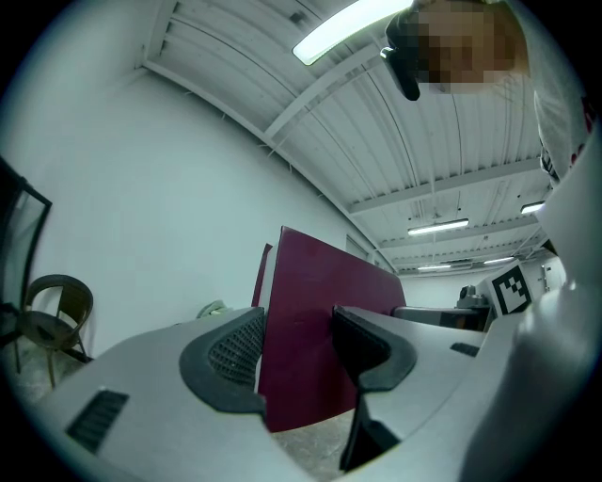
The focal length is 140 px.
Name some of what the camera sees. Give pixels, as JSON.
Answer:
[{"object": "book", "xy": [316, 329]}]

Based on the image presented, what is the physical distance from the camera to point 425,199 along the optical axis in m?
1.945

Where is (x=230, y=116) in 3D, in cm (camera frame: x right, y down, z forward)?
(-78.7, -140.2, 123.8)

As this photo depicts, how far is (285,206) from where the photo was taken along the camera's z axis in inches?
70.27

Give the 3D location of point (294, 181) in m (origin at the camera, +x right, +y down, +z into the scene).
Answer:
(-0.067, -0.831, 1.989)

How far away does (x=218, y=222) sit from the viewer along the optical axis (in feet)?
3.911

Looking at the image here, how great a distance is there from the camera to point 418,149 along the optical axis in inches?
50.95

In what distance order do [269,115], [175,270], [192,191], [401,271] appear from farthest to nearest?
[401,271] → [269,115] → [192,191] → [175,270]

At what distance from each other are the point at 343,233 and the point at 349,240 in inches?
23.66

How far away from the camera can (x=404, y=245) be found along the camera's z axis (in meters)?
3.264

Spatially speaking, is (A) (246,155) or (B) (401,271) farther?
(B) (401,271)

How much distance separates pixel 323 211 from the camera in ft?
7.685

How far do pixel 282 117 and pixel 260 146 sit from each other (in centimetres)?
51.9

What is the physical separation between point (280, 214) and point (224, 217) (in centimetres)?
68.1

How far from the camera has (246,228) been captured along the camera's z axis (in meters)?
1.381

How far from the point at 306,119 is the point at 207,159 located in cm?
118.7

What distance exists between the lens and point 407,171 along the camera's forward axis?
1.638 m

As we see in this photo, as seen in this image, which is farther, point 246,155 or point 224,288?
point 246,155
